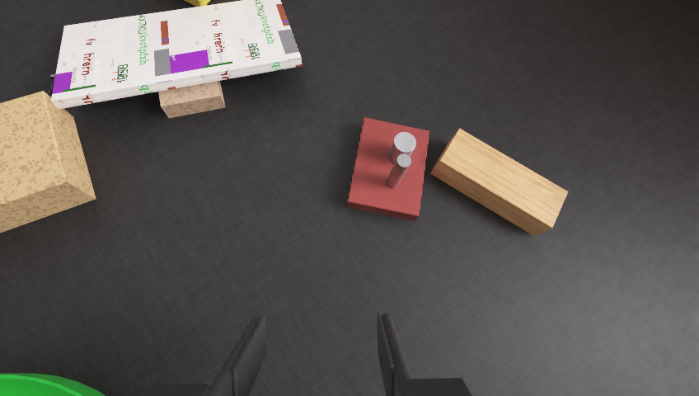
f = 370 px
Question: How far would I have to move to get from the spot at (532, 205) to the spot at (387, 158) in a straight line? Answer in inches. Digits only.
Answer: 4

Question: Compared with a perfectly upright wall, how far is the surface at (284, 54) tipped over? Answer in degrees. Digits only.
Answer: 76

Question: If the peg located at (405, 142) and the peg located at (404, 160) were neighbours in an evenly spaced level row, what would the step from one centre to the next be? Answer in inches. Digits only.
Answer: 1

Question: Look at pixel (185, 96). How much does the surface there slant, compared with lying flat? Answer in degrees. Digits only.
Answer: 1

